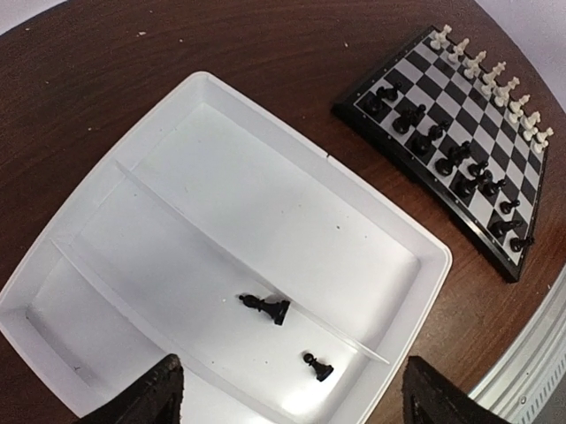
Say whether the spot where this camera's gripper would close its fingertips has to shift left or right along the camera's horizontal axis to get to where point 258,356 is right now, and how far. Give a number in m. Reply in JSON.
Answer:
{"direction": "left", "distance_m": 0.026}

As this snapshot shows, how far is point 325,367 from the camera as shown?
20.5 centimetres

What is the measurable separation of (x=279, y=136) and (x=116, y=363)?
0.224 meters

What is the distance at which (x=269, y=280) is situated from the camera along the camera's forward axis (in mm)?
227

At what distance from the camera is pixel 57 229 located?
17.5 cm

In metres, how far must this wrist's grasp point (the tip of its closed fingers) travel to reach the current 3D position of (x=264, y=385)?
0.133

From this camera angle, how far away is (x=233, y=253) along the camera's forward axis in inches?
8.92

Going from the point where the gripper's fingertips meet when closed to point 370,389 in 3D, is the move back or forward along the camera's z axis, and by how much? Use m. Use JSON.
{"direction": "forward", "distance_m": 0.098}

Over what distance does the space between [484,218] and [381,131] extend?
14.5 cm

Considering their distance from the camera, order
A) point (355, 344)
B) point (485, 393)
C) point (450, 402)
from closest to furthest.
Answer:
point (450, 402) < point (355, 344) < point (485, 393)

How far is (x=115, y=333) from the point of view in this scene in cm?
19.1

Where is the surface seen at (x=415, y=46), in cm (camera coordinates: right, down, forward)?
(16.9, -23.8, 33.4)

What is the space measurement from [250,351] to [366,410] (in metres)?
0.096

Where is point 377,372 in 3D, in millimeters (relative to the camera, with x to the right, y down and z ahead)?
(66, 116, 202)

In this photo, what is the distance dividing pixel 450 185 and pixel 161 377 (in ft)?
0.966

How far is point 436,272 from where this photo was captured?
225mm

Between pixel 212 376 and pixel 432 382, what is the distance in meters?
0.174

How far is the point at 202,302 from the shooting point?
212mm

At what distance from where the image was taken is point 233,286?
22.0cm

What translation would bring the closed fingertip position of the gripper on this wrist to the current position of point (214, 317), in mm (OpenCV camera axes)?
(-59, 20, 118)

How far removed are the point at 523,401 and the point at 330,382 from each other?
0.859ft

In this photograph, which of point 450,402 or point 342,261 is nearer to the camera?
point 450,402

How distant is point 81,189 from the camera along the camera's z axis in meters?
0.180

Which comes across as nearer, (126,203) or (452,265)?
(126,203)

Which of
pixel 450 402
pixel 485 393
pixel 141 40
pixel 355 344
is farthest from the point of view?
pixel 141 40

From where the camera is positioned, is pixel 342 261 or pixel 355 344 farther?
pixel 342 261

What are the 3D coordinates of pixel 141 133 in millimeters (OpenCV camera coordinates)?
(-119, -69, 209)
